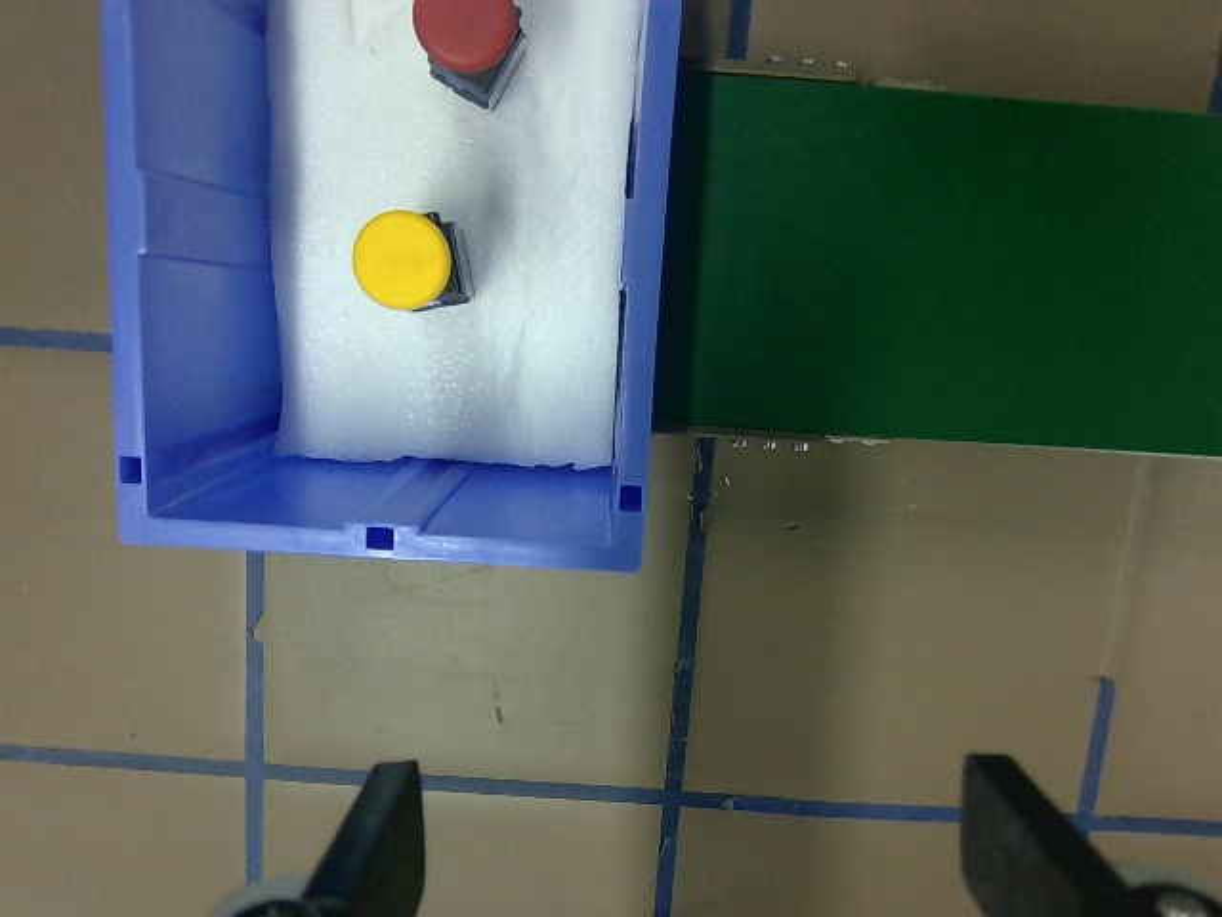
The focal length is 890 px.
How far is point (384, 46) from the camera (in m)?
0.405
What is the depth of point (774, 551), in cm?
47.9
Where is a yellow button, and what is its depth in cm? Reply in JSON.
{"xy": [401, 253], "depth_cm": 34.6}
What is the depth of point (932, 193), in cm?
38.0
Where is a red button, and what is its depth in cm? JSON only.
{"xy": [464, 37], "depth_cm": 33.2}
